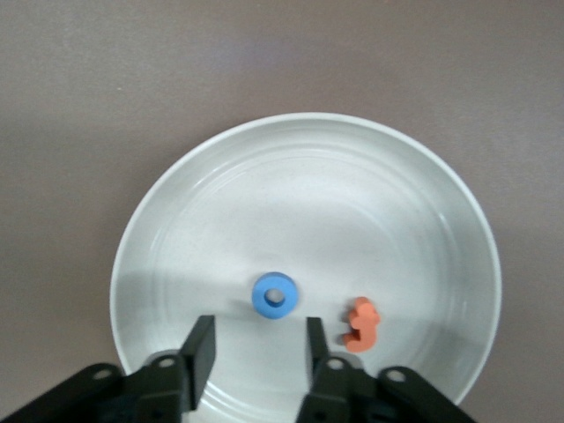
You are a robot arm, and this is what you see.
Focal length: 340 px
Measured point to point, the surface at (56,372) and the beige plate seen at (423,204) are 0.232 metres apart.
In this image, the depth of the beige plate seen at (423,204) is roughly 0.179 metres.
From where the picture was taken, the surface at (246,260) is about 0.187 metres away.
